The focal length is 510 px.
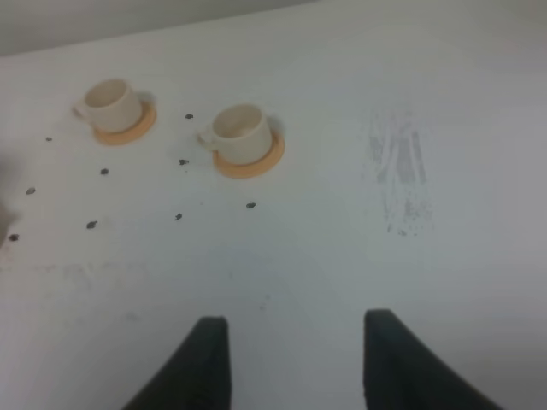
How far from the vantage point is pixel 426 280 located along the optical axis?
0.390m

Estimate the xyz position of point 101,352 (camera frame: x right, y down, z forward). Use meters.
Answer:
(-0.135, 0.114, 0.411)

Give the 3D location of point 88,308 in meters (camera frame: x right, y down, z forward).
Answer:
(-0.156, 0.086, 0.441)

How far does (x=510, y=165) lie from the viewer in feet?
1.455

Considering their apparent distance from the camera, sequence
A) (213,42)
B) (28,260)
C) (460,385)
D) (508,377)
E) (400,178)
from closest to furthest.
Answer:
(460,385) → (508,377) → (400,178) → (28,260) → (213,42)

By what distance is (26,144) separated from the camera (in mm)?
614

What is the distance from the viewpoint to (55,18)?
747mm

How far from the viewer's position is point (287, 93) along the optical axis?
574 millimetres

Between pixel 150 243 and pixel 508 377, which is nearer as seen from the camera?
pixel 508 377

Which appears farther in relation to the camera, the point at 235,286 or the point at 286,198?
the point at 286,198

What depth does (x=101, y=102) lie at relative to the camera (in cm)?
58.1

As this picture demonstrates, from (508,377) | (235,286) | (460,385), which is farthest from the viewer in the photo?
(235,286)

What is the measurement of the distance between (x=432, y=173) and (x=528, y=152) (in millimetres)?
82

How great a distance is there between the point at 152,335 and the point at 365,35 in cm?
42.1

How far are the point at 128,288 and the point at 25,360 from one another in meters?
0.097

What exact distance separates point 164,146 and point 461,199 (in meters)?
0.309

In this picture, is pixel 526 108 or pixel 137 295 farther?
pixel 526 108

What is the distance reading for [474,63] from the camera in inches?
21.24

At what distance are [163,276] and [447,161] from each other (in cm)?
27.0

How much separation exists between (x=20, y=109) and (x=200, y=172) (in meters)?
0.302

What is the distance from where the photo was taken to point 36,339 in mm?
432

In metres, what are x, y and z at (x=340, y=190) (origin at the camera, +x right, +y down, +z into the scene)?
(0.063, -0.016, 0.467)

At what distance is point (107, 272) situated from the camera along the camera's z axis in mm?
462
